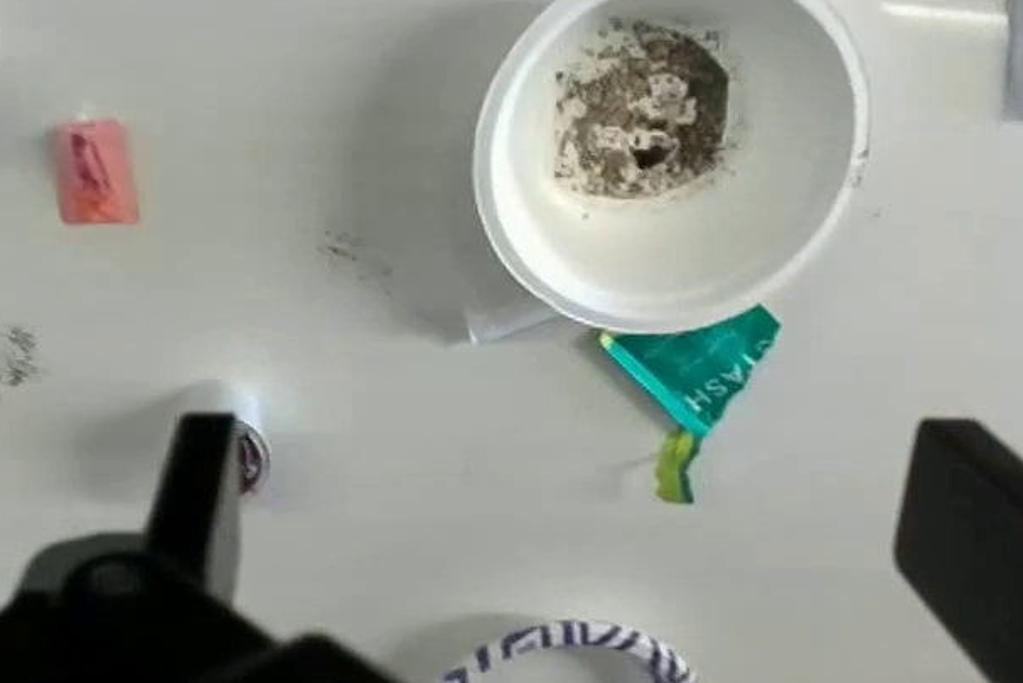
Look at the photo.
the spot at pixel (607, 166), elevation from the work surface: 0 millimetres
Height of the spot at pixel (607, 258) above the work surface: 22 millimetres
